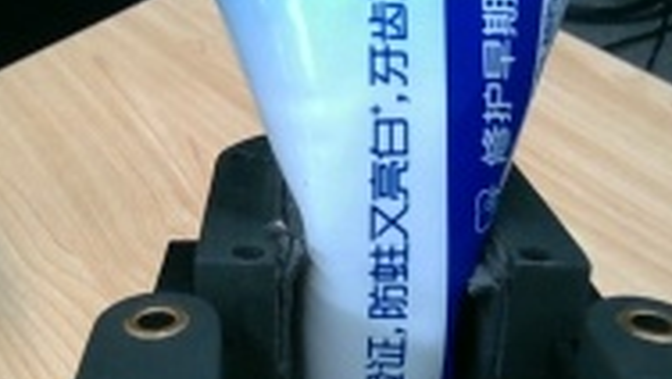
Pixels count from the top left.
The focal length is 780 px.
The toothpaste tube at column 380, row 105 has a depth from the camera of 7.2 cm.
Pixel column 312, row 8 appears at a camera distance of 7.0 cm.
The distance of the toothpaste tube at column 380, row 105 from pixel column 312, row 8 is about 1.1 cm.
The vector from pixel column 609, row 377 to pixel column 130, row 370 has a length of 4.1 cm.
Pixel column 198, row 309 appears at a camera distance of 7.4 cm.
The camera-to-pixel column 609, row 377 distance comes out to 6.9 cm.
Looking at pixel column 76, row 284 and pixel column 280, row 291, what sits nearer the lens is pixel column 280, row 291.
